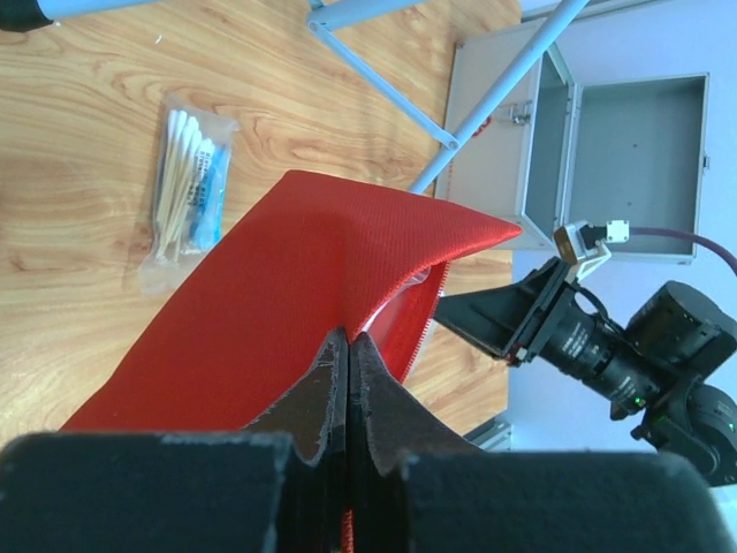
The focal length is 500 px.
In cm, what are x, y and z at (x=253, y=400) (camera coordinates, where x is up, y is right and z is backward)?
(-3.6, -3.3, -14.2)

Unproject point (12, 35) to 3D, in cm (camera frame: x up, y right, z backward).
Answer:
(13.0, -19.3, -26.1)

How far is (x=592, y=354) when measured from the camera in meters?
0.44

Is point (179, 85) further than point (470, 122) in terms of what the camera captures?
No

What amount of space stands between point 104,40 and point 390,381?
309 millimetres

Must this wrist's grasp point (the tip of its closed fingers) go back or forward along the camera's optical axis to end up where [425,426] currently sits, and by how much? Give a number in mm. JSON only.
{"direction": "back", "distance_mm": 70}

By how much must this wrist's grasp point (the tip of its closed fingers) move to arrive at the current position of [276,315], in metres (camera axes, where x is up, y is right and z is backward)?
(0.006, -0.023, -0.010)

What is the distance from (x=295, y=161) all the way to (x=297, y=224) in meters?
0.27

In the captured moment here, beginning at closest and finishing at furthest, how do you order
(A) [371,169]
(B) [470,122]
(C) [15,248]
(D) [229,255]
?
(D) [229,255]
(C) [15,248]
(B) [470,122]
(A) [371,169]

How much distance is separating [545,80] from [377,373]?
718 mm

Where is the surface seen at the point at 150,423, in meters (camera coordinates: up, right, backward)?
(-0.043, -0.064, -0.143)

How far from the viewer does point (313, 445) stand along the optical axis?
2.72 inches

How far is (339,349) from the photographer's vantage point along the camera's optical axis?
0.12 metres

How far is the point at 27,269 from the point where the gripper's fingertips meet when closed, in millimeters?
223

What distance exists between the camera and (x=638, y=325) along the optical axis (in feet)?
1.39

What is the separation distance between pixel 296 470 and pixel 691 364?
461 mm

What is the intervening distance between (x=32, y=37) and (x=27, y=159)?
0.223ft

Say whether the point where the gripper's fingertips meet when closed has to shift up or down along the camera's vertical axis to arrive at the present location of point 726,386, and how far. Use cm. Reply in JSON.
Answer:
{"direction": "down", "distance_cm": 13.7}

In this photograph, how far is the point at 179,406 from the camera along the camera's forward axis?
0.14 metres

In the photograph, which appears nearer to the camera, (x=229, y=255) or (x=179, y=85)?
(x=229, y=255)

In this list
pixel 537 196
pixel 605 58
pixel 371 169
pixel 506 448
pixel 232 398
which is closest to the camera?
pixel 232 398

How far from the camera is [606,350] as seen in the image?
0.44 m

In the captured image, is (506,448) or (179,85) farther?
(506,448)

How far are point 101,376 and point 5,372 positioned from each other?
5.4cm

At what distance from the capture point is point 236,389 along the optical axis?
5.69 inches

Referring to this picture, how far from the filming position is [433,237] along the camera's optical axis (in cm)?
16.2

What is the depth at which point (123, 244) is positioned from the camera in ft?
1.04
